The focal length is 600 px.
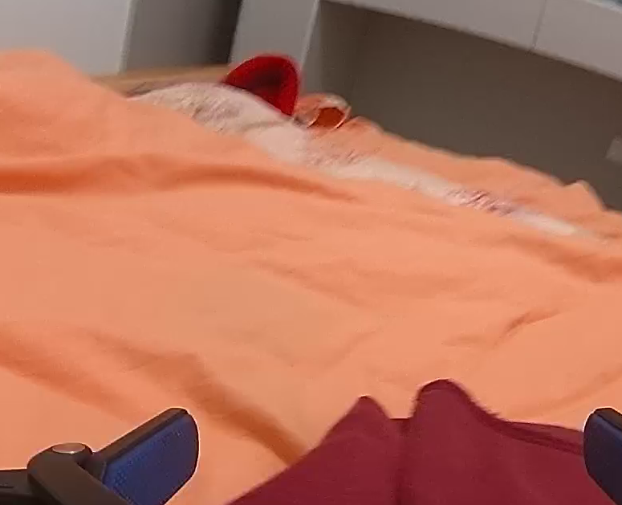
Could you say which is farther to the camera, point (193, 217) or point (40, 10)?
point (40, 10)

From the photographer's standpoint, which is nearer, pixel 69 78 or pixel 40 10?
pixel 69 78

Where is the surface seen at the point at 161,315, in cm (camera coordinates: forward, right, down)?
(33.9, -8.6, 3.5)

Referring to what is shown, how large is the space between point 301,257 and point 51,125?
0.938 feet

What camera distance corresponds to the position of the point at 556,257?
1.840ft

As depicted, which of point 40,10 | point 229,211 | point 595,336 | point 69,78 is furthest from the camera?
point 40,10

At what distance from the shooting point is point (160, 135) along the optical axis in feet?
2.032

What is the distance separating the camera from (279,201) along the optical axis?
0.536 meters

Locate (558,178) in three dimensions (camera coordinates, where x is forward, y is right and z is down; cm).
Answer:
(218.9, 94.7, -29.3)

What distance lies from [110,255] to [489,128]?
207.6cm

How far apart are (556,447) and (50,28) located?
1.811 meters

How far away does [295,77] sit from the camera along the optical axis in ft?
4.231

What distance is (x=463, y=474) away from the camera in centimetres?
25.2

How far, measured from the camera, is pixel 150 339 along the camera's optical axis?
0.303 m

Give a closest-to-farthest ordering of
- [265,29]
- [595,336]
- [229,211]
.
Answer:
[595,336] < [229,211] < [265,29]

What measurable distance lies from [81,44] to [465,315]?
1729 millimetres

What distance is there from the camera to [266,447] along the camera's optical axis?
25.4 centimetres

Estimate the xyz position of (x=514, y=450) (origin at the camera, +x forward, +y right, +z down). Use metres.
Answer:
(0.280, 0.100, 0.099)

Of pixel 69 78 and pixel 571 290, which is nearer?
pixel 571 290

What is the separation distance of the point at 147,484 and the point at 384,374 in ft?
0.842

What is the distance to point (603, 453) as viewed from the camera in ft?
0.383

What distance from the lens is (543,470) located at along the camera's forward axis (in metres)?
0.266

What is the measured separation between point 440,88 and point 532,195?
1.256 metres
